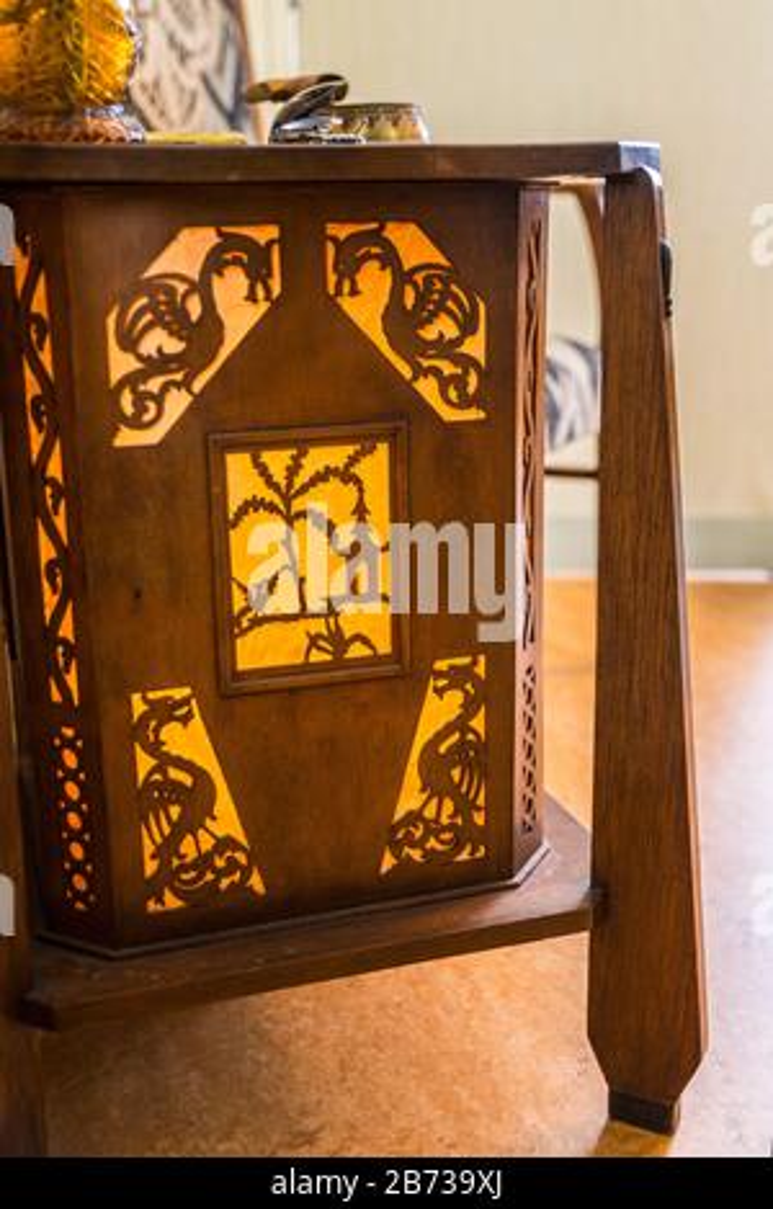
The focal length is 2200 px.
**Question:** Quick check: how far is the glowing amber panel at (47, 478) from the carved wooden panel at (52, 594)?
1: 0.05 m 2: 0.11 m 3: 0.07 m
**Answer:** 3

**Question:** How far do you reckon the wooden leg of stand at (645, 697) is from point (503, 351)?
1: 0.71 m 2: 0.24 m 3: 0.42 m
**Answer:** 2

**Question:** Let me know the depth of point (37, 493).
1: 0.64 m 2: 2.87 m 3: 1.36 m 4: 0.30 m
**Answer:** 3

**Question:** Judge whether the carved wooden panel at (52, 594) lies more than 0.8 m away from the camera.
1: Yes 2: No
**Answer:** 1

**Question:** Give me the range from the camera to the glowing amber panel at (47, 478).
1: 2.09 m 2: 1.35 m
**Answer:** 2

**Question:** So is the wooden leg of stand at (645, 697) further from the camera than 0.8 m, would you say?
1: Yes 2: No
**Answer:** 1

**Question:** How far back from the lens is point (204, 720)?
1: 2.04 m 2: 1.40 m
**Answer:** 2

